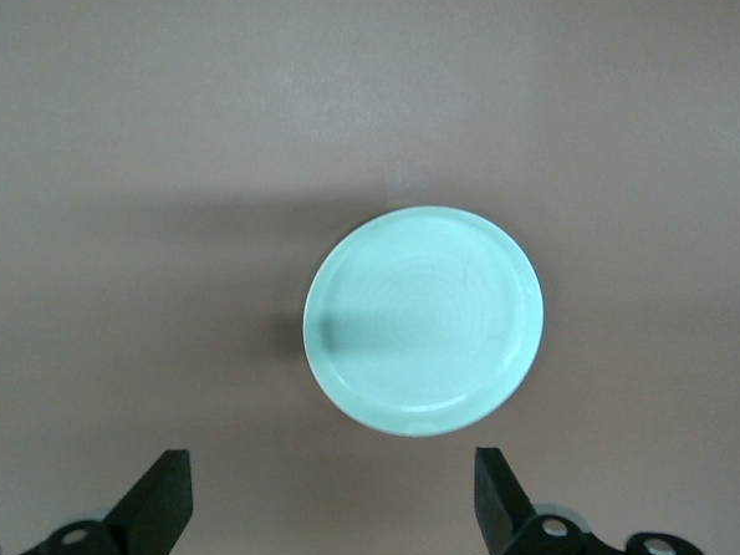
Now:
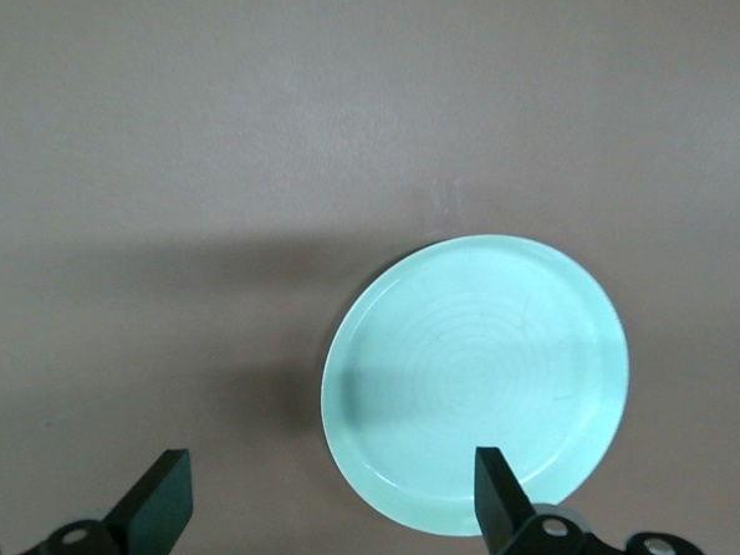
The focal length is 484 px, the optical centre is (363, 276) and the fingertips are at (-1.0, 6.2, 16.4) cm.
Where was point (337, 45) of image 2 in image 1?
[324, 51]
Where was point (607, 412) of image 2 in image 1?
[526, 350]
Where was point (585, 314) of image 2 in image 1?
[513, 272]
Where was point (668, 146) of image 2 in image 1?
[589, 141]
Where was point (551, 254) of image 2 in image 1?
[489, 225]
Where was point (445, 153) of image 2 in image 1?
[408, 140]
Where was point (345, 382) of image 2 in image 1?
[323, 316]
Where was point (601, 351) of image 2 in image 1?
[524, 301]
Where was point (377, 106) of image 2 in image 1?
[354, 101]
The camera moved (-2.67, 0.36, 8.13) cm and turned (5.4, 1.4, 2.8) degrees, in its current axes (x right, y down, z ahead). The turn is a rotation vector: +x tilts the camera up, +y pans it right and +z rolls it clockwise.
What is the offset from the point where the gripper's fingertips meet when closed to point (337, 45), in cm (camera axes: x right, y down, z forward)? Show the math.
Same point in image 1: (324, 51)
Lens distortion: small
With the camera's turn undone = (324, 51) rotated by (-5.4, -1.4, -2.8) degrees = (304, 106)
Parallax in y = 106 − 45 = 61 px
Pixels from centre = 106 − 276 = -170 px
Depth = (focal length × move down − pixels from centre × move ahead) / parallax = (484 × 0.36 − (-170) × 8.13) / 61 = (174.24 − (-1382.1)) / 61 = 1556.34 / 61 = 25.5 cm
Right of the camera = (x − centre x) × depth / focal length = (337 − 363) × 25.5 / 484 = -1.4 cm
Down from the camera = (y − centre y) × depth / focal length = (45 − 276) × 25.5 / 484 = -12.2 cm
From the fingertips = (right, down, depth) − fingertips = (-1.4, -12.2, 25.5) − (-1.0, 6.2, 16.4) = (-0.4, -18.4, 9.1) cm
If I closed now, would that point be between the fingertips? no
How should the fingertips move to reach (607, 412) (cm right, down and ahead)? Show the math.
Same point in image 1: (526, 350)
Lens distortion: small
With the camera's turn undone = (526, 350) rotated by (-5.4, -1.4, -2.8) degrees = (520, 389)
Parallax in x = 520 − 607 = -87 px
Pixels from centre = 520 − 363 = 157 px
Depth = (focal length × move right − pixels from centre × move ahead) / parallax = (484 × (-2.67) − 157 × 8.13) / (-87) = (-1292.28 − 1276.41) / (-87) = -2568.69 / (-87) = 29.5 cm
Right of the camera ≈ 15.0 cm
Down from the camera ≈ 8.4 cm
From the fingertips = (right, down, depth) − fingertips = (15.0, 8.4, 29.5) − (-1.0, 6.2, 16.4) = (16.0, 2.2, 13.1) cm
If I closed now, would that point be between the fingertips? no
